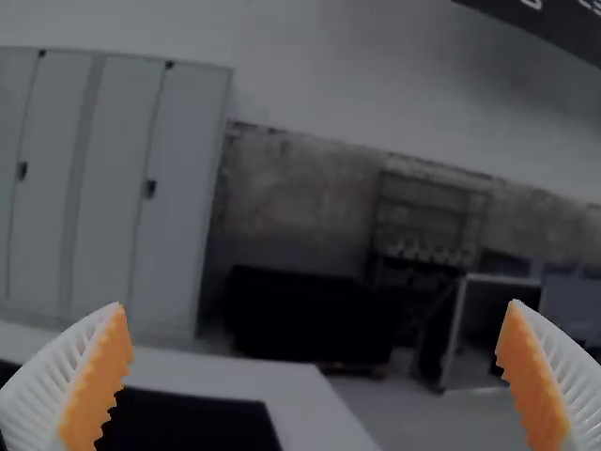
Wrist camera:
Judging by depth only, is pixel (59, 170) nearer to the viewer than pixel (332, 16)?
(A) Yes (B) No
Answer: (A)
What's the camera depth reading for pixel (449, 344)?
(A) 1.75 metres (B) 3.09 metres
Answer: (B)
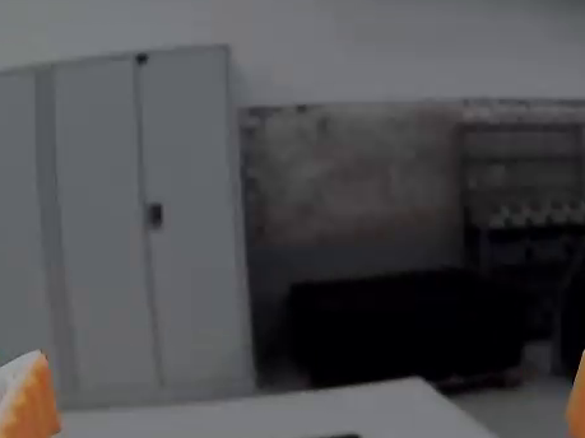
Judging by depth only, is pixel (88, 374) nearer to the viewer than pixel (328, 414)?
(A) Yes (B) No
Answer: (B)
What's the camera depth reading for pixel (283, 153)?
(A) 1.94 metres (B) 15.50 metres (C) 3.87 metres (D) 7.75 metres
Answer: (C)
